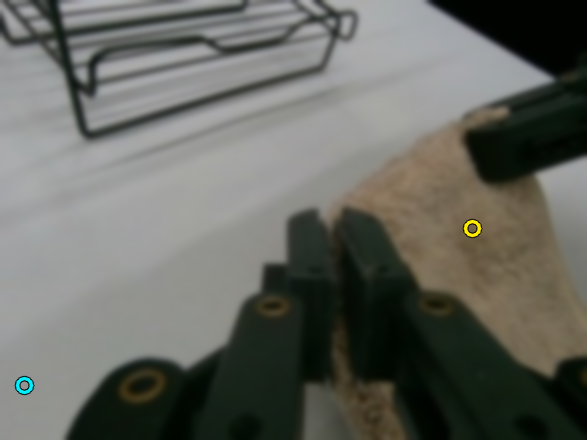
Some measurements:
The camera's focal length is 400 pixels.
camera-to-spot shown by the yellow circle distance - 14.1cm
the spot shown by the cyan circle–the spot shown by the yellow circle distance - 16.7cm
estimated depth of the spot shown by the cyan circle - 13.8cm
